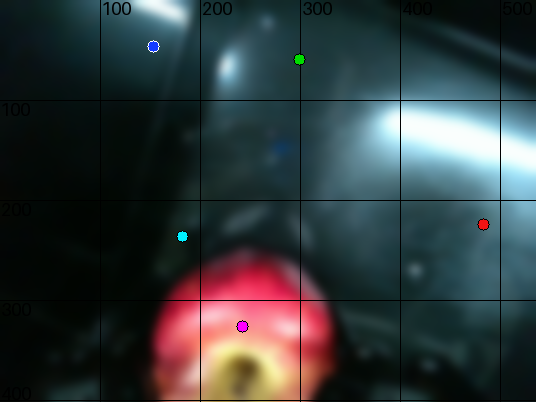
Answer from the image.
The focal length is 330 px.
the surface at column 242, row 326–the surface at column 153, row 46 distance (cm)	13.0
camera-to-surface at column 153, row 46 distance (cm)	15.0
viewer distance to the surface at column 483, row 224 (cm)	16.0
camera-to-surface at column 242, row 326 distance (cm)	10.5
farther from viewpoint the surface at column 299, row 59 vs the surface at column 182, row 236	surface at column 182, row 236
